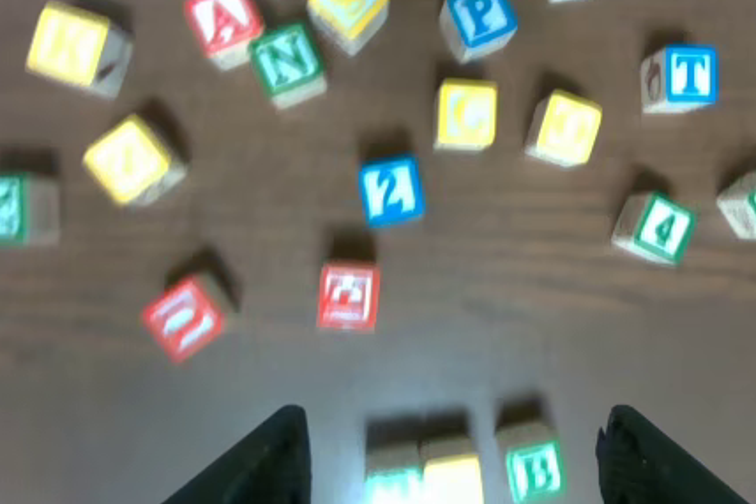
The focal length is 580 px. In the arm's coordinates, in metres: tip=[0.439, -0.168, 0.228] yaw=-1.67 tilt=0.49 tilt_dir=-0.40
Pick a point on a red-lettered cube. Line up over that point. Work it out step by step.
Red-lettered cube: at (225, 20)
Spot straight below the gripper: (384, 299)
Error right in the picture ≈ -0.081 m
Error up in the picture ≈ 0.141 m
Picture right, in the arm's axes = (cos(yaw), sin(yaw)) = (cos(-1.67), sin(-1.67)) = (-0.099, -0.995)
Picture up, in the arm's axes = (-sin(yaw), cos(yaw)) = (0.995, -0.099)
Move = error right × picture right + error up × picture up = -0.081 × (-0.099, -0.995) + 0.141 × (0.995, -0.099) = (0.148, 0.067) m
Target = tip + move = (0.439, -0.168) + (0.148, 0.067) = (0.587, -0.101) m
Distance to move = √(0.148² + 0.067²) = 0.162 m
Lined up before moving (within 0.02 m)? 0.162 ≥ 0.02, so no
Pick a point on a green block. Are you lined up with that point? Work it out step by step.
Green block: at (536, 467)
Spot straight below the gripper: (384, 299)
Error right in the picture ≈ 0.082 m
Error up in the picture ≈ -0.088 m
Picture right, in the arm's axes = (cos(yaw), sin(yaw)) = (cos(-1.67), sin(-1.67)) = (-0.099, -0.995)
Picture up, in the arm's axes = (-sin(yaw), cos(yaw)) = (0.995, -0.099)
Move = error right × picture right + error up × picture up = 0.082 × (-0.099, -0.995) + (-0.088) × (0.995, -0.099) = (-0.096, -0.073) m
Target = tip + move = (0.439, -0.168) + (-0.096, -0.073) = (0.343, -0.241) m
Distance to move = √((-0.096)² + (-0.073)²) = 0.121 m
Lined up (within 0.02 m)? 0.121 ≥ 0.02, so no
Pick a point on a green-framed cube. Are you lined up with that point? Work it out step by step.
Green-framed cube: at (6, 202)
Spot straight below the gripper: (384, 299)
Error right in the picture ≈ -0.181 m
Error up in the picture ≈ 0.048 m
Picture right, in the arm's axes = (cos(yaw), sin(yaw)) = (cos(-1.67), sin(-1.67)) = (-0.099, -0.995)
Picture up, in the arm's axes = (-sin(yaw), cos(yaw)) = (0.995, -0.099)
Move = error right × picture right + error up × picture up = -0.181 × (-0.099, -0.995) + 0.048 × (0.995, -0.099) = (0.066, 0.175) m
Target = tip + move = (0.439, -0.168) + (0.066, 0.175) = (0.505, 0.007) m
Distance to move = √(0.066² + 0.175²) = 0.187 m
Lined up (within 0.02 m)? 0.187 ≥ 0.02, so no
